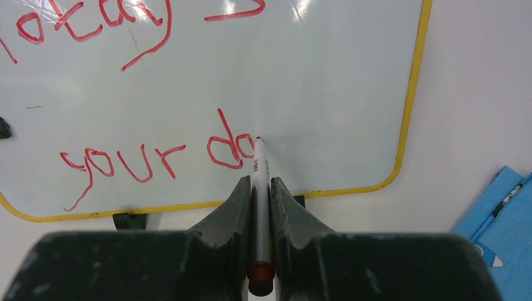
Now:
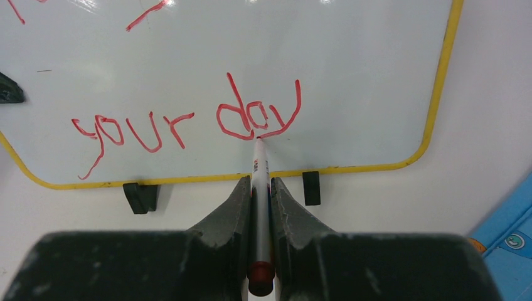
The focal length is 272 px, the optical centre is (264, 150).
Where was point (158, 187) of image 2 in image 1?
[147, 215]
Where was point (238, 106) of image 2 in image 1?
[227, 139]
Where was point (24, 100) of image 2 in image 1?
[11, 135]
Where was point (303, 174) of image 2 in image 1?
hidden
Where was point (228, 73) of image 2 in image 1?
[218, 109]
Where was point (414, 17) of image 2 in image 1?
[384, 61]
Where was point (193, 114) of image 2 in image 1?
[184, 146]
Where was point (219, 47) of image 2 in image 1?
[211, 86]
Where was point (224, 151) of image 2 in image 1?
[214, 179]
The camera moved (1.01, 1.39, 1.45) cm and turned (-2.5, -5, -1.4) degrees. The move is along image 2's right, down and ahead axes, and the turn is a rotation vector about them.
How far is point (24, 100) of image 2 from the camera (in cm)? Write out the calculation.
Same point in image 1: (11, 135)
Lens distortion: small
Corrected for the turn = (11, 135) rotated by (2.5, 5, 1.4) degrees = (52, 119)
Disparity in x = 52 - 24 = 28 px
Pixels from centre = 52 - 264 = -212 px
Depth = (focal length * move right - pixels from centre * move ahead) / disparity = (272 * 1.01 - (-212) * 1.45) / 28 = (274.72 - (-307.4)) / 28 = 582.12 / 28 = 20.8 cm
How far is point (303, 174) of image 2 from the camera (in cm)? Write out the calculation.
Same point in image 1: hidden, so can't triangulate
Depth: about 22.8 cm
